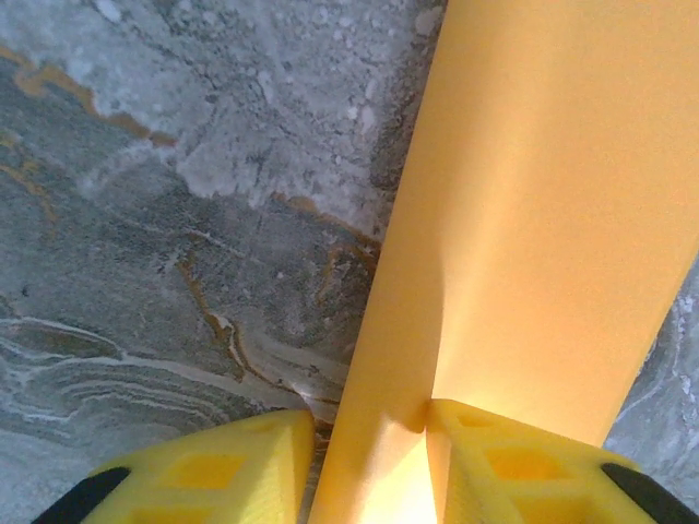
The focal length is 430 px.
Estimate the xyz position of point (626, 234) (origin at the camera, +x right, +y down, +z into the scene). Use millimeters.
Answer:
(64, -7, 100)

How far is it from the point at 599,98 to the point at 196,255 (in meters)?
0.082

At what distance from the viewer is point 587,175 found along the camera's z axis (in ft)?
0.294

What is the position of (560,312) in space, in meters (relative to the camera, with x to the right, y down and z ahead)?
(0.049, 0.012, 0.101)

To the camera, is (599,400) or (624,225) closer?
(624,225)

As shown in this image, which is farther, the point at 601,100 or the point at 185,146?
the point at 601,100

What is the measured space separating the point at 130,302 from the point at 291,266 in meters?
0.027

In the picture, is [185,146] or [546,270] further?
[546,270]

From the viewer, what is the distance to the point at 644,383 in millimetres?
128

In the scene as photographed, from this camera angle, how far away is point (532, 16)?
7.3 centimetres

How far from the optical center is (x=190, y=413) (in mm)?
80

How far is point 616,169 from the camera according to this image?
92 millimetres

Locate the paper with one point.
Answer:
[546,197]

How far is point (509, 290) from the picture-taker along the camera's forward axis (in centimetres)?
9.2

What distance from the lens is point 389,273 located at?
8.1cm

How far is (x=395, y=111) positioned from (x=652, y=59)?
0.057 metres

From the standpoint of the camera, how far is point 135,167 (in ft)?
0.206

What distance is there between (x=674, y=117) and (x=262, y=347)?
10.0 centimetres
